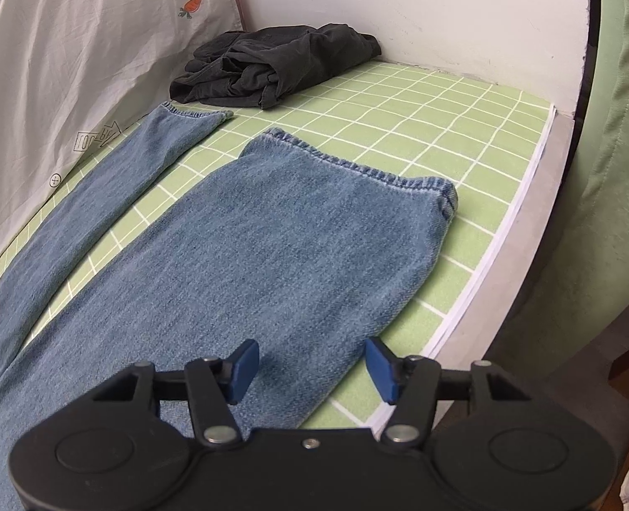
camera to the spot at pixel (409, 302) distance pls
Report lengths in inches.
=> That's 6.6 in.
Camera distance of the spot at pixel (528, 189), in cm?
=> It's 20.9 cm away.
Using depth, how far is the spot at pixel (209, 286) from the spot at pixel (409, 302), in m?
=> 0.119 m or so.
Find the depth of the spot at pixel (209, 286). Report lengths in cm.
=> About 18.3 cm from the camera.
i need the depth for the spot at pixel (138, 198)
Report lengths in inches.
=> Roughly 12.4 in.
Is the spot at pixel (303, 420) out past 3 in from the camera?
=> yes
